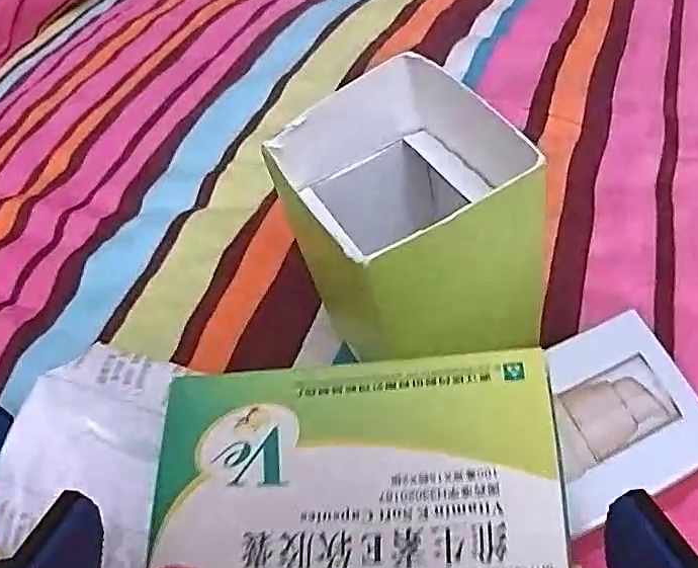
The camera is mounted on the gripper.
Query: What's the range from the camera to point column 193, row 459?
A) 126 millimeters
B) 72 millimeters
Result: A
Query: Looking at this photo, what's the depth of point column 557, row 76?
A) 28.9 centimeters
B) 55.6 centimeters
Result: A
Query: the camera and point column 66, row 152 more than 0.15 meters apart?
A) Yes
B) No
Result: A
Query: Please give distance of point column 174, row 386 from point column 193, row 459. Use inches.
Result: 0.8 inches.
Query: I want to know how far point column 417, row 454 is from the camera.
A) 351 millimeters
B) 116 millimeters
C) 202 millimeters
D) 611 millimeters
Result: B
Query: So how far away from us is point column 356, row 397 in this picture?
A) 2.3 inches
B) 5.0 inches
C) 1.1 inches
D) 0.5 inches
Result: B
